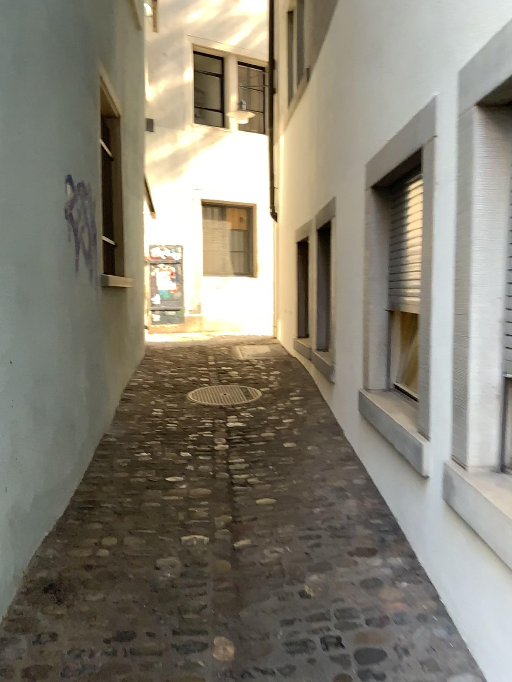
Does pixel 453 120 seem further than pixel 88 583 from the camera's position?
No

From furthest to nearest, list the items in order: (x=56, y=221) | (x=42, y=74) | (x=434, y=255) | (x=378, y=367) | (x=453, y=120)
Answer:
(x=378, y=367), (x=56, y=221), (x=42, y=74), (x=434, y=255), (x=453, y=120)

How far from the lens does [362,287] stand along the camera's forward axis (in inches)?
134

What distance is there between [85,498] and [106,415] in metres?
1.43

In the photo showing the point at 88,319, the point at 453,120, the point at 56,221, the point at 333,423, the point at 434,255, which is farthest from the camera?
the point at 333,423

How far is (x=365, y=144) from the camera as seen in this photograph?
3.22 metres

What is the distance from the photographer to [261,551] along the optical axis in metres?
2.51

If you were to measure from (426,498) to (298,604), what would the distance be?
62 centimetres

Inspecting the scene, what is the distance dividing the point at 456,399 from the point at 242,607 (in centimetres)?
110

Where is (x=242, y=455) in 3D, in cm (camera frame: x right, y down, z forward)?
(-9, 75, 367)

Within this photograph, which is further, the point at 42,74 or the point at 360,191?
the point at 360,191

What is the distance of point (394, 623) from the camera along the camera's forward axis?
6.56ft

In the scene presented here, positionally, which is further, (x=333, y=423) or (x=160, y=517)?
(x=333, y=423)

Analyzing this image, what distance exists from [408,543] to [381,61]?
237 centimetres

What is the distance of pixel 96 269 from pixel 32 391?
176 cm

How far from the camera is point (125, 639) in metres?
1.94

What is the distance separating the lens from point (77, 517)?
279 centimetres

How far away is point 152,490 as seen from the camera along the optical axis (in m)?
3.13

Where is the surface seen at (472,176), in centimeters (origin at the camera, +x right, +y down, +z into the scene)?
(68, -52, 181)

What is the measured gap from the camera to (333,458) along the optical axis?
358 centimetres

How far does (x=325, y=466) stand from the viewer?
136 inches

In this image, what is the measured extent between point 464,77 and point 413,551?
1844 millimetres

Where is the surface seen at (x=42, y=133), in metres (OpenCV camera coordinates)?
(-0.97, -0.93, 2.59)
